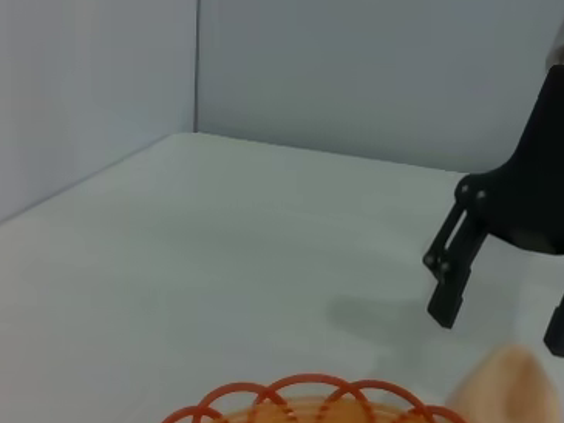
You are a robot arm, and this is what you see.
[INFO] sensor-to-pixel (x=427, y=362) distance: 56.6 cm
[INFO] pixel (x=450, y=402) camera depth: 50.6 cm
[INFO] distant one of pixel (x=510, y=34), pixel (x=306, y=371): pixel (x=510, y=34)
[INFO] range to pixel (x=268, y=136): 101.2 cm
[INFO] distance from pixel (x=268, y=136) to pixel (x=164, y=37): 16.0 cm
